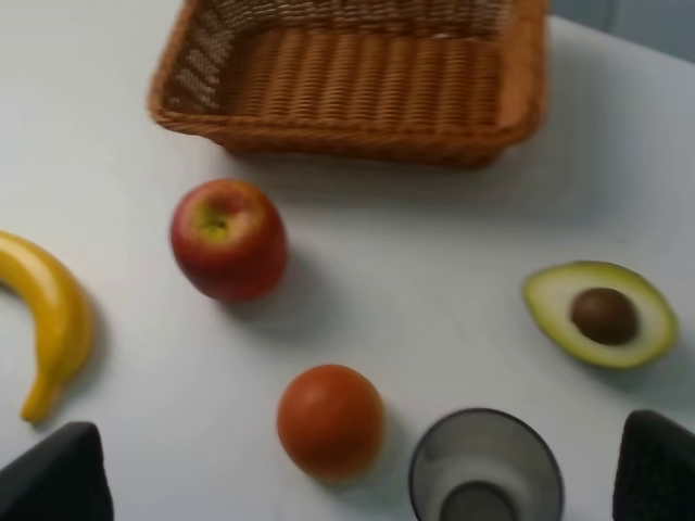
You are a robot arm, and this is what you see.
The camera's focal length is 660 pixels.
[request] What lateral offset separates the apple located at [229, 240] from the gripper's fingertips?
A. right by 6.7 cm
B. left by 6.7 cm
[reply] B
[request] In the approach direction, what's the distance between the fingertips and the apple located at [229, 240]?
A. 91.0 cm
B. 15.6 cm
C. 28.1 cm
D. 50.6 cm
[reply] C
